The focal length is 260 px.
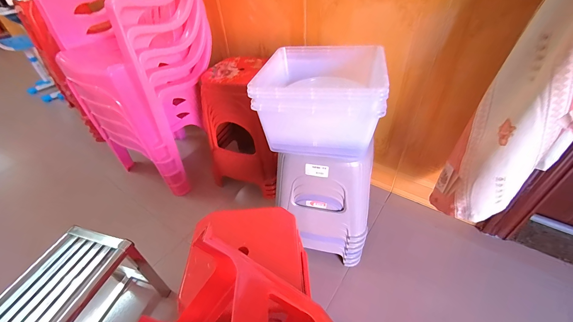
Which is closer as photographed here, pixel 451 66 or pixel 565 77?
pixel 565 77

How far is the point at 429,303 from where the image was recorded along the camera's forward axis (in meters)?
0.777

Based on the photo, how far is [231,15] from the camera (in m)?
1.130

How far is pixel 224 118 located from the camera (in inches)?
40.70

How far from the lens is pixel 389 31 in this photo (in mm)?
787

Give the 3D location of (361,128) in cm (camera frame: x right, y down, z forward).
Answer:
(16.8, -7.2, 57.4)

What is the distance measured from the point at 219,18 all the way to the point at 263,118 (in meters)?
0.794

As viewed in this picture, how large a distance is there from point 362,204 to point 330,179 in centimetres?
15.3

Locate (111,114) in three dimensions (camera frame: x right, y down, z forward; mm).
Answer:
(-749, -198, 1102)

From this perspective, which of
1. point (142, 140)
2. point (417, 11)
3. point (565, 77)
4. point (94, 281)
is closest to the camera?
point (565, 77)

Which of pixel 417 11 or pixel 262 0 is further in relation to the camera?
pixel 262 0

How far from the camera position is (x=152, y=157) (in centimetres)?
106.3

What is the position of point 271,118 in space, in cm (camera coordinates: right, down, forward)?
(-3.6, -10.2, 60.9)

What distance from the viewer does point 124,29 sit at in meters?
0.768

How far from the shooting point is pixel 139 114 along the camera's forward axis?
95.6 centimetres

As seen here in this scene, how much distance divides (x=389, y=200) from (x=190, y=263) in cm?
87.5

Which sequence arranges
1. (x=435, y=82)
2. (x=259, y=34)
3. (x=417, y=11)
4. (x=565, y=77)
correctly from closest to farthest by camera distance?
1. (x=565, y=77)
2. (x=417, y=11)
3. (x=435, y=82)
4. (x=259, y=34)

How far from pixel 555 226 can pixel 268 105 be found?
116.7 centimetres

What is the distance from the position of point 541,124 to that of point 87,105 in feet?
4.752

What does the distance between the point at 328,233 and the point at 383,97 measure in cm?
48.0

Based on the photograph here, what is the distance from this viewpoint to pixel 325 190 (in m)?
0.723

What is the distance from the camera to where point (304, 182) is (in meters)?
0.725

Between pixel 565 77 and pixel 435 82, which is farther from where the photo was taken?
pixel 435 82
